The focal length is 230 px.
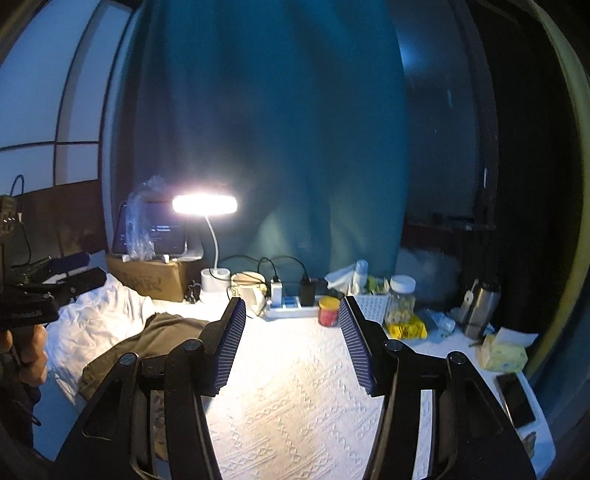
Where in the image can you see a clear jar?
[400, 299]

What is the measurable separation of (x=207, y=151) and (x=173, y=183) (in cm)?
16.0

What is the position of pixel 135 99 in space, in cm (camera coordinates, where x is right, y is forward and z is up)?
(-53.5, 51.8, 48.0)

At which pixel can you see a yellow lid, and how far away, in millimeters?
(329,302), 562 millimeters

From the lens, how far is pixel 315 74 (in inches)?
16.13

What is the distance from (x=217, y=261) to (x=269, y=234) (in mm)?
199

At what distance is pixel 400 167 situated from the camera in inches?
17.04

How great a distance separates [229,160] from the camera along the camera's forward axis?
1.777 feet

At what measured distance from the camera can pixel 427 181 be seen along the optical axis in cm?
55.2

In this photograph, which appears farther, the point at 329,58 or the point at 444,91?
the point at 444,91

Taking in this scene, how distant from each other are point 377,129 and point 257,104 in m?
0.29

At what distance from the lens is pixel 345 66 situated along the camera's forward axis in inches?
14.89

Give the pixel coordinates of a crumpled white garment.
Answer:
[96, 325]

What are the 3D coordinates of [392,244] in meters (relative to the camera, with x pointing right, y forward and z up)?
(0.237, 0.506, -0.008)

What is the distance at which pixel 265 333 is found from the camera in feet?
1.69

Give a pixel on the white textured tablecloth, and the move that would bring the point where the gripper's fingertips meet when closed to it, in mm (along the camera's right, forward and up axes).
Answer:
(295, 406), offset (3, 188, -250)

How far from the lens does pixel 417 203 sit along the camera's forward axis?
582mm

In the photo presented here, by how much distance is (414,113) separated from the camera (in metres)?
0.50

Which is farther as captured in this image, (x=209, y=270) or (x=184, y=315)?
(x=209, y=270)

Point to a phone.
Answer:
[516, 399]

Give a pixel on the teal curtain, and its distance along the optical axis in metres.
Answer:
(277,129), 0.485 metres

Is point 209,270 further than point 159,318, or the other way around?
point 209,270

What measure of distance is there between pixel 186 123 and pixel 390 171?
21.85 inches
